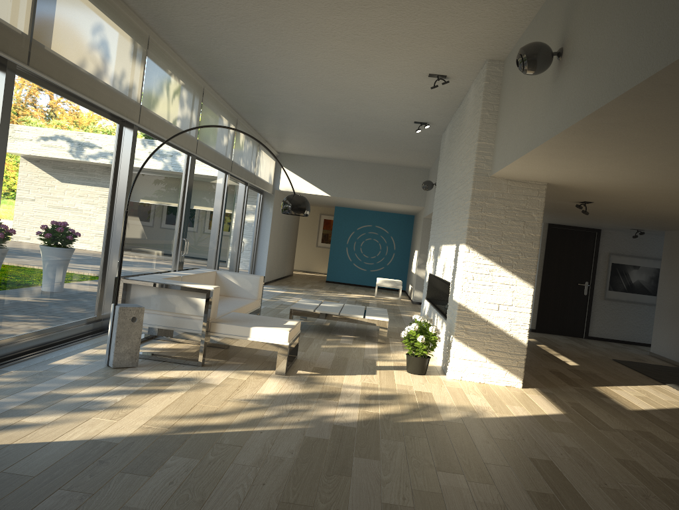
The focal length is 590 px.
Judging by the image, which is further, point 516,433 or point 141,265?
point 141,265

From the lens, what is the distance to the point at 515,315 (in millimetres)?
5553

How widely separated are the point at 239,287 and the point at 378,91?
2.92 m

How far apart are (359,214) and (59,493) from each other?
48.0 ft

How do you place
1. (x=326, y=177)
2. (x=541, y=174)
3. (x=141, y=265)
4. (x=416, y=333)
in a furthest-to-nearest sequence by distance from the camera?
1. (x=326, y=177)
2. (x=141, y=265)
3. (x=416, y=333)
4. (x=541, y=174)

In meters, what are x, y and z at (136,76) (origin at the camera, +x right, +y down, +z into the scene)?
(-1.96, -1.65, 5.68)

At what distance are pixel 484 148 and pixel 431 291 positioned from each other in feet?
11.8

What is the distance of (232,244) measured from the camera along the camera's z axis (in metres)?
11.0

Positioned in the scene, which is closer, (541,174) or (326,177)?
(541,174)

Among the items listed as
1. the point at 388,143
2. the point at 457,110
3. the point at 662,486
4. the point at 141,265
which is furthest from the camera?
the point at 388,143

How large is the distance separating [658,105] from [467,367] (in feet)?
11.2

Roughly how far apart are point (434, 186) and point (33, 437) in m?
9.34

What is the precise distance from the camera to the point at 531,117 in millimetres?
4212

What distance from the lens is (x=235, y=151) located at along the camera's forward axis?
976 cm

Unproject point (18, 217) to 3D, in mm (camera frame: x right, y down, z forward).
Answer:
(-2378, -221, 4353)

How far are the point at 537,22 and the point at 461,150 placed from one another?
2317 millimetres

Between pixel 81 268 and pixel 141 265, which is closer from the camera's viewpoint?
pixel 81 268

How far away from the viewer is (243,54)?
249 inches

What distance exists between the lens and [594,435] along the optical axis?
422 cm

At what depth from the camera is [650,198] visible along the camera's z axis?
574cm

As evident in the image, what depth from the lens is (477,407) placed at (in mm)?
4637

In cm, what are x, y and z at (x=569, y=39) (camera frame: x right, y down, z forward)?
(137, -123, 349)

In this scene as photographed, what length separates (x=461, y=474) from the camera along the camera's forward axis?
3158 millimetres
